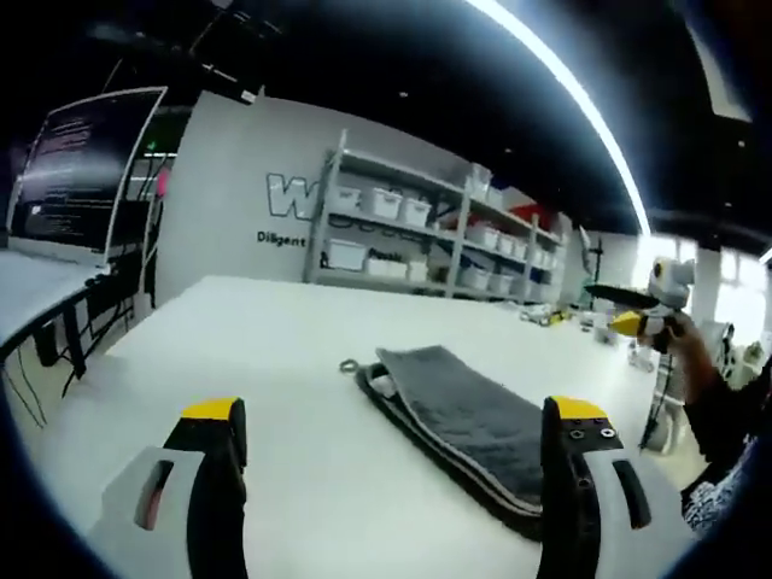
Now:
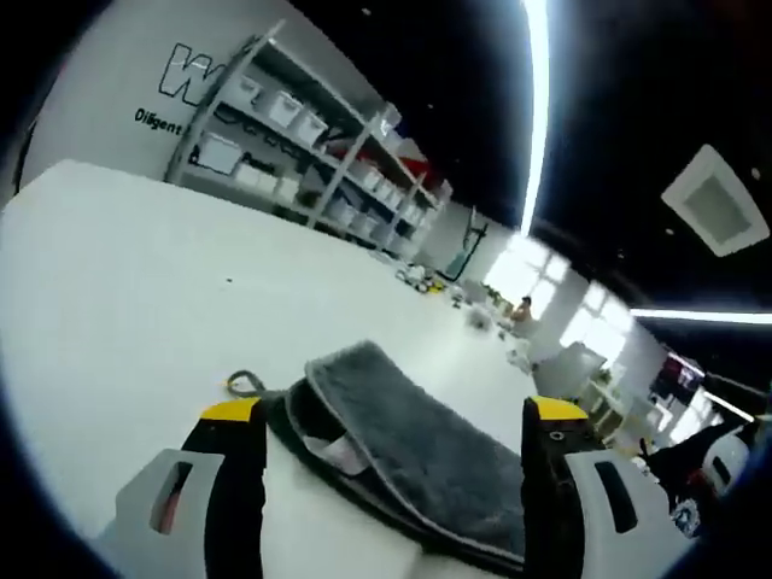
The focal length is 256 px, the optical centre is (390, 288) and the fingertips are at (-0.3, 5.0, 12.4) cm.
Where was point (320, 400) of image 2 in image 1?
[388, 372]
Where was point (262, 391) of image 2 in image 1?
[356, 367]
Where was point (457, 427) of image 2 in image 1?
[503, 398]
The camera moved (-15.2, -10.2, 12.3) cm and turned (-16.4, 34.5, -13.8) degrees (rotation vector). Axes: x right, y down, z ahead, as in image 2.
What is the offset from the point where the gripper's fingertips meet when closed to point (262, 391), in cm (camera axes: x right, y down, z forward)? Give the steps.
Same point in image 1: (356, 367)
Lens distortion: too large to triangulate
Depth by eye ≈ 18.1 cm
Right of the camera ≈ -10.6 cm
Down from the camera ≈ 8.5 cm
From the fingertips = (right, down, depth) − fingertips = (-10.6, 8.5, 18.1) − (-0.3, 5.0, 12.4) = (-10.3, 3.5, 5.7) cm
Between the fingers? no
